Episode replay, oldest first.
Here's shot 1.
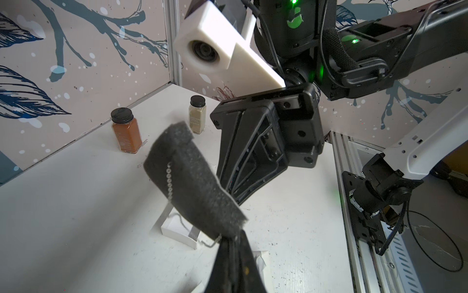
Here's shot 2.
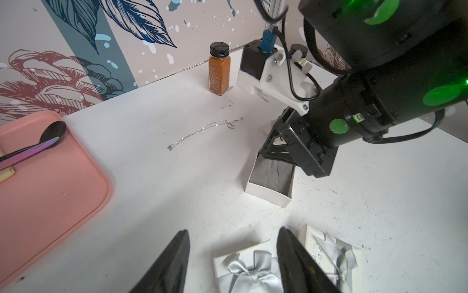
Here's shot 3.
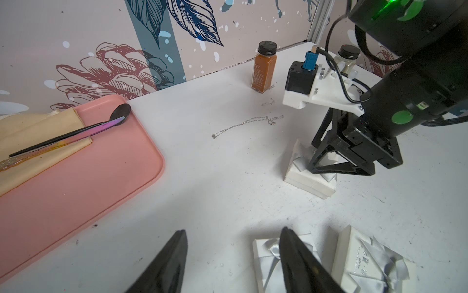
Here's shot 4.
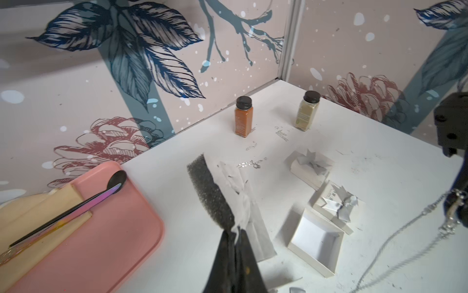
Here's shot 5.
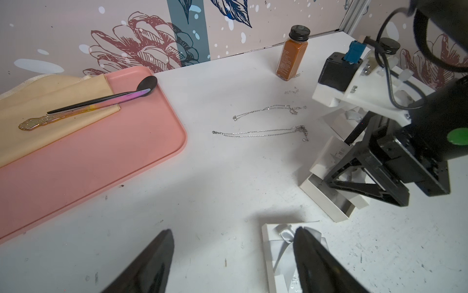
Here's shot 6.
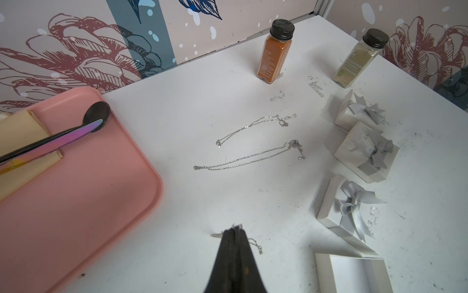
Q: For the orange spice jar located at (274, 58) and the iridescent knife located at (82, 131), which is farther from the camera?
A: The orange spice jar
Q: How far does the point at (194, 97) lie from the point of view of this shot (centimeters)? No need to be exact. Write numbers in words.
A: Thirty-three centimetres
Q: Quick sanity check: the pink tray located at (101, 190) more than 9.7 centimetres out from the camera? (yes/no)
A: Yes
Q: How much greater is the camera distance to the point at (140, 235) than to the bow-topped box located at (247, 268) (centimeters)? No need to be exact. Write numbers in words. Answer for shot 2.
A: Four centimetres
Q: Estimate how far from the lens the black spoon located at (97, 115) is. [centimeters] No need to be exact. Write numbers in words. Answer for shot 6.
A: Twenty-seven centimetres
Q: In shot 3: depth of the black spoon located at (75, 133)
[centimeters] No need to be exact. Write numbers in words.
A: Thirty-two centimetres
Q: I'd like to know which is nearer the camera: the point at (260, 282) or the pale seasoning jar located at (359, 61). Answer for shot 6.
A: The point at (260, 282)
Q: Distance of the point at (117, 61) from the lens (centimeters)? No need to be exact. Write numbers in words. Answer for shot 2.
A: Thirty-nine centimetres
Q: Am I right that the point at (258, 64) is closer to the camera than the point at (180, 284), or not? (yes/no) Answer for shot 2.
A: No
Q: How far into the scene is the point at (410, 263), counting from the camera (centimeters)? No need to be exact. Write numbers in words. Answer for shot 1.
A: Thirty-six centimetres
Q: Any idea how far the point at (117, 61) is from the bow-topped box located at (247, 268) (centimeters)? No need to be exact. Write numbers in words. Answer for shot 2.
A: Forty-eight centimetres
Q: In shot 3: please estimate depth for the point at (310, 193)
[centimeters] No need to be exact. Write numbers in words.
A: Twenty-eight centimetres
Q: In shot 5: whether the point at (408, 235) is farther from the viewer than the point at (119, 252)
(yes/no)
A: Yes
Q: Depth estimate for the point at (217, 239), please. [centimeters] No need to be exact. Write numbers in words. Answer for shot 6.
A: Twenty-two centimetres
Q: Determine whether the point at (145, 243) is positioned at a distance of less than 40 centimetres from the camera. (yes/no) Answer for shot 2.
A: Yes
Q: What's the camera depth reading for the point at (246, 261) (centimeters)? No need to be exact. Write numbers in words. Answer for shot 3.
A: Twenty-two centimetres
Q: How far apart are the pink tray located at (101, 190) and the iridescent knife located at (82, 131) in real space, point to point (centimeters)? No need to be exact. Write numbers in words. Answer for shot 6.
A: Ten centimetres
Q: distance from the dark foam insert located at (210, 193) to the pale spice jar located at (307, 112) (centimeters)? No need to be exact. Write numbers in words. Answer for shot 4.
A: Forty-five centimetres
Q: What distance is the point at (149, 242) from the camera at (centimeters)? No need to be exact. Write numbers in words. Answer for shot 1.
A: Thirty centimetres
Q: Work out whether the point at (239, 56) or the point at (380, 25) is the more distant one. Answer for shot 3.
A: The point at (239, 56)
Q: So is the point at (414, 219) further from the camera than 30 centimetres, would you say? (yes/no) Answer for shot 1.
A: Yes
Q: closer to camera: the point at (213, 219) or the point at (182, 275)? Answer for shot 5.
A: The point at (182, 275)
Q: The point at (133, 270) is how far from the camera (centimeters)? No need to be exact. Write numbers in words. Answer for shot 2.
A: Twenty-one centimetres
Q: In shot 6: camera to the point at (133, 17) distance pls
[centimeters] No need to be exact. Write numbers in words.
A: Thirty centimetres
